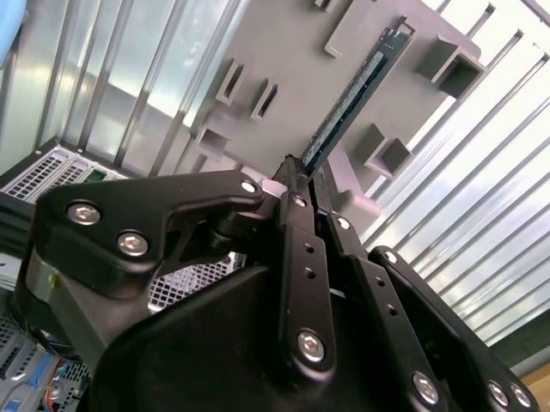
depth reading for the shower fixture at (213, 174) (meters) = no shower fixture visible
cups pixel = no cups visible
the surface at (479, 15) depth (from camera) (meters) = 0.305
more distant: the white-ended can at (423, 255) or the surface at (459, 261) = not in the image
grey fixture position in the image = (284, 51)
